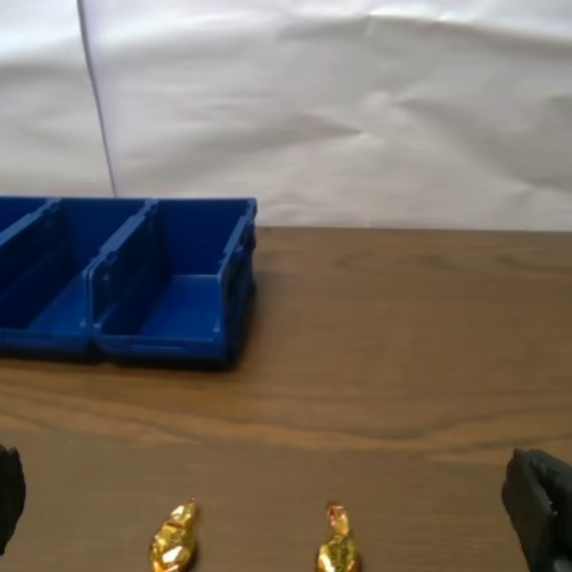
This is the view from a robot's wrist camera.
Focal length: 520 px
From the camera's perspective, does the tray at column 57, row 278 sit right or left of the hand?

left

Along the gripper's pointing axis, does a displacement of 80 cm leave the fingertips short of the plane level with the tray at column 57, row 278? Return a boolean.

false

